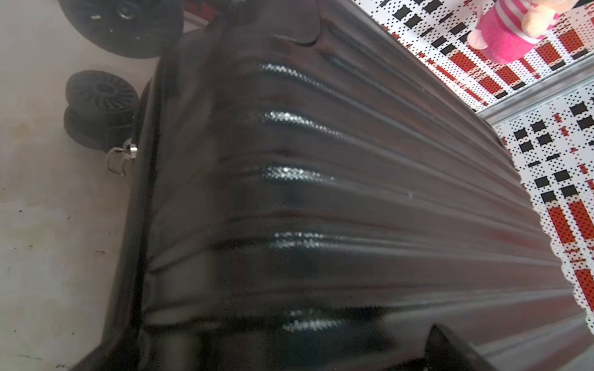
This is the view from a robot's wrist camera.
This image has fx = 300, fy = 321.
the spot at pixel column 51, row 240 camera depth (mm): 217
the spot at pixel column 477, row 366 distance from lens (mm): 77
front-most of the spot at pixel column 239, row 137, the spot at pixel column 589, row 244: spot at pixel column 239, row 137
